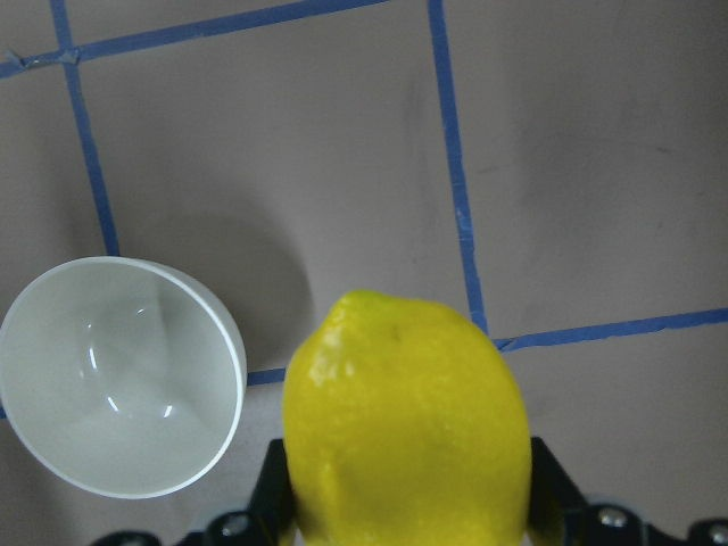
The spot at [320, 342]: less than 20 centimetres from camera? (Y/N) Y.
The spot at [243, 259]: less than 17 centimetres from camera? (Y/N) N.
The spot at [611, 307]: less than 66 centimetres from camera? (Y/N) Y.
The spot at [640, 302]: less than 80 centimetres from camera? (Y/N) Y.
